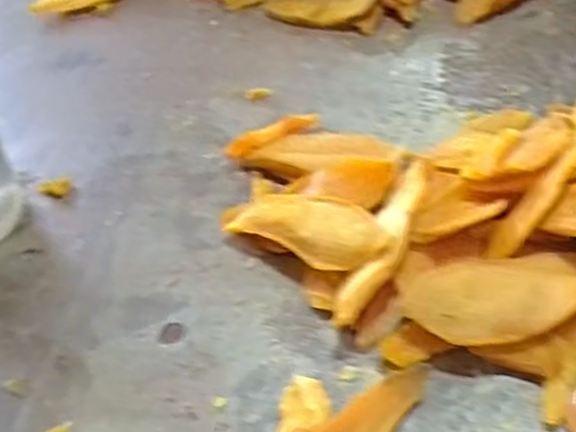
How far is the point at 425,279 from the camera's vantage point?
18.13 inches

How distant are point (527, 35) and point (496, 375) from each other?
0.374 m

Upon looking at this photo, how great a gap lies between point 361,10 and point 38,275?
37.2 cm

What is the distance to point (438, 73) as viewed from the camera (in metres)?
0.680

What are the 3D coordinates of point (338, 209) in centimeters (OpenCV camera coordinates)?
(3.1, -0.4, 50.0)

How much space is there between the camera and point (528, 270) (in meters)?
0.464

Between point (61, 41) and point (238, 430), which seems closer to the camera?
point (238, 430)

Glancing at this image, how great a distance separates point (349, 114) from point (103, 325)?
0.261 meters

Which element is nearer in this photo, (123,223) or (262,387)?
(262,387)

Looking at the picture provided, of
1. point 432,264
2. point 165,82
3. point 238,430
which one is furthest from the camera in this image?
point 165,82

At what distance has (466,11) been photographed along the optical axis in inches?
28.96

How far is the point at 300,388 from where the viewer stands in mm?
446

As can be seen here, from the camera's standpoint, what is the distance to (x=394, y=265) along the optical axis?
18.38 inches

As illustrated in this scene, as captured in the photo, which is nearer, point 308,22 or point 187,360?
point 187,360

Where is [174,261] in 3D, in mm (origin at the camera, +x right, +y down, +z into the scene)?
(-73, 29, 536)

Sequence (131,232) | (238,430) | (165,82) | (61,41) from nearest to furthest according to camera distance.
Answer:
(238,430) → (131,232) → (165,82) → (61,41)

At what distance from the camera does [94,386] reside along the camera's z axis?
0.465m

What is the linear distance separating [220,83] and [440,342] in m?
0.332

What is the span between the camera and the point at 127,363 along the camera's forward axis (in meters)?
0.475

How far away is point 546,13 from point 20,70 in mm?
476

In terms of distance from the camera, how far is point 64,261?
546mm

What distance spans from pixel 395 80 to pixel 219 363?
315 mm

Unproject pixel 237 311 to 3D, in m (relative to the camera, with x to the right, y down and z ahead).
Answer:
(-0.030, 0.058, 0.500)
